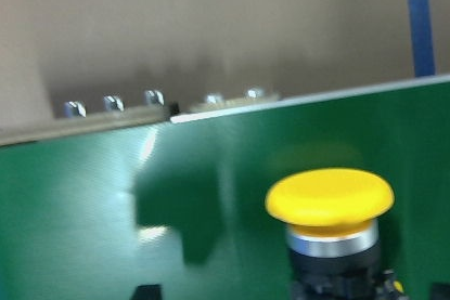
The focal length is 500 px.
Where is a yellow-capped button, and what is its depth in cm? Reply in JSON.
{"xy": [342, 198], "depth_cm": 16.4}
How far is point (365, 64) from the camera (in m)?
0.24
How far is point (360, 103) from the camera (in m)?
0.17
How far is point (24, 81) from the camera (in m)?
0.24
